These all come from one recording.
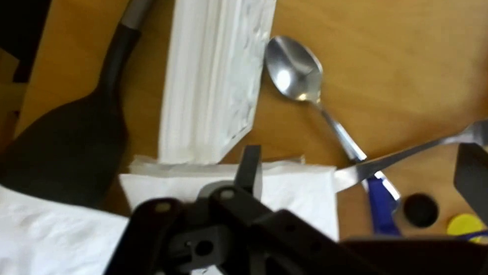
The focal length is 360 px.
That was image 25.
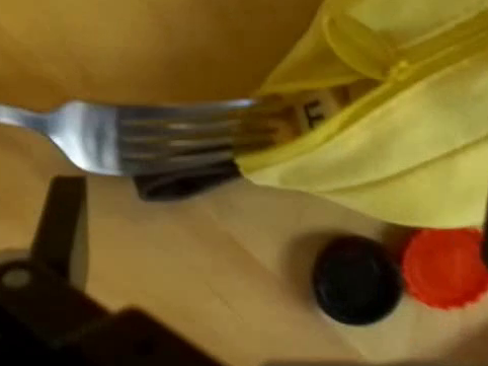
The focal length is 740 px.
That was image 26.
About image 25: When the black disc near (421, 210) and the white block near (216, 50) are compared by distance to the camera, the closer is the white block.
